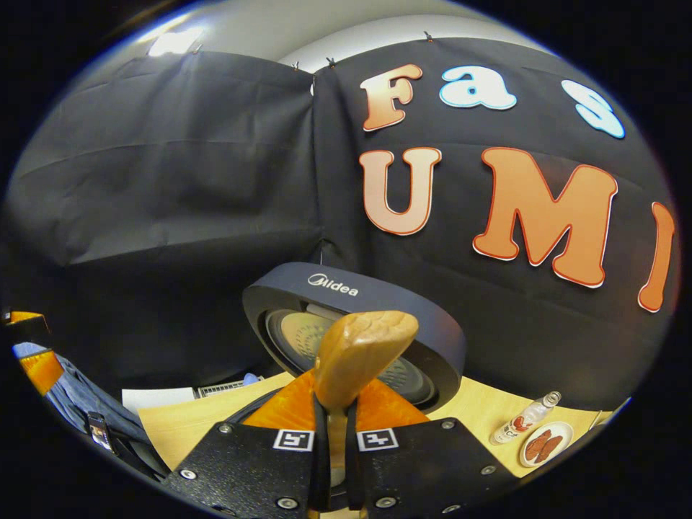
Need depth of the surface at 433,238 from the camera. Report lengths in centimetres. 60.6
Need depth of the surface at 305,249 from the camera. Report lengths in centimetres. 97.2
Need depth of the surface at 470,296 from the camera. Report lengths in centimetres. 54.9
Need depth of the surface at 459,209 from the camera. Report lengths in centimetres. 52.6
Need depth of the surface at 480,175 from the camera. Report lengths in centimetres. 45.8
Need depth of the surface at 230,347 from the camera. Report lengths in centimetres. 100.2
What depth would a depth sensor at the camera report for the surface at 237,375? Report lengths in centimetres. 101.8
